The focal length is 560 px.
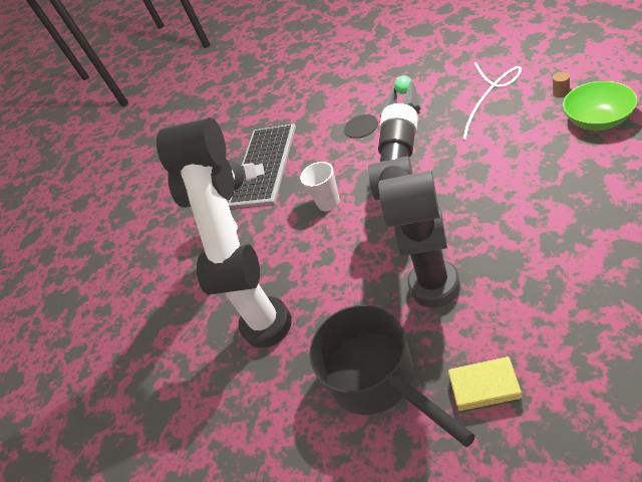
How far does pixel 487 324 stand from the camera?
1.022 metres

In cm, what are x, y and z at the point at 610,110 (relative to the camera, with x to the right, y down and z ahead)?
(65.4, -29.4, 126.5)

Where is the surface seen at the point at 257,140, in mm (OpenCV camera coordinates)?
(-181, -286, 1588)

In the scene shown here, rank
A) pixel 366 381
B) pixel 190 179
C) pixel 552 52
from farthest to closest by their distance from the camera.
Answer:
pixel 552 52, pixel 366 381, pixel 190 179

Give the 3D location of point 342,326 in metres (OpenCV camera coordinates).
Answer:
(0.041, 0.161, 1.051)

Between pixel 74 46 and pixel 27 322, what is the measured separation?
1569 mm

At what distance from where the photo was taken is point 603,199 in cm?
112.2

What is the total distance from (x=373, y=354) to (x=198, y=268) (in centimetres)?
36.1

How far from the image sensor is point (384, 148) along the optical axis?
1.146m

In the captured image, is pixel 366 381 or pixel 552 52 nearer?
pixel 366 381

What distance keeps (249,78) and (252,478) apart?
129.9cm

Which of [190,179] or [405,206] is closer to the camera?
[405,206]

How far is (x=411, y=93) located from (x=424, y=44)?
556mm

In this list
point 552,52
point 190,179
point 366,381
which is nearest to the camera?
point 190,179

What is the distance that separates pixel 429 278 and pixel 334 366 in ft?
0.798

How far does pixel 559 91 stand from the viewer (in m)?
1.336

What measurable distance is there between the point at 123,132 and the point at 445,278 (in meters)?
1.284

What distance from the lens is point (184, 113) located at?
1830 millimetres

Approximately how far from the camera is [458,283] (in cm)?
107.2

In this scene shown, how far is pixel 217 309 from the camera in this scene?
124.1 centimetres

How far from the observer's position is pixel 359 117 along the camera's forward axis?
1.528 meters

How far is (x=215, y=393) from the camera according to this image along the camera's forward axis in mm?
1103

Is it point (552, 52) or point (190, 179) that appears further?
point (552, 52)
